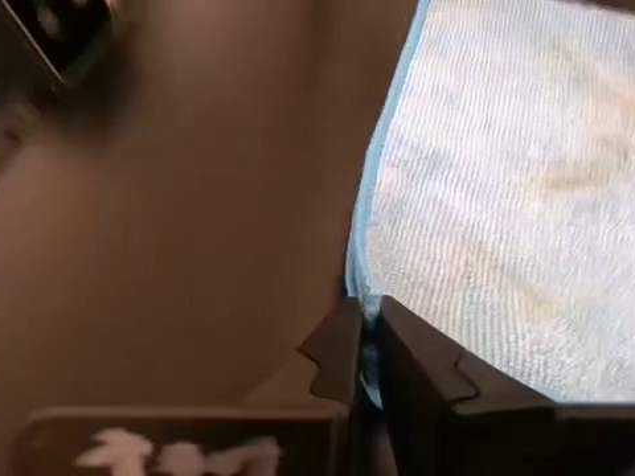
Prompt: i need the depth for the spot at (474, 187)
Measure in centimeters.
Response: Maybe 15.8 centimeters.

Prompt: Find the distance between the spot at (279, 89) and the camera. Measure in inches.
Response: 7.2 inches, roughly.

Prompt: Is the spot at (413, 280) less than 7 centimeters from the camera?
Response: no

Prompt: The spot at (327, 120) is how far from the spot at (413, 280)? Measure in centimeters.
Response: 7.5 centimeters

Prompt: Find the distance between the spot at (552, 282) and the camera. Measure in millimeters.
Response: I'd estimate 141 millimeters.

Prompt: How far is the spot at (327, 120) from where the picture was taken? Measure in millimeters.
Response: Estimated at 174 millimeters.

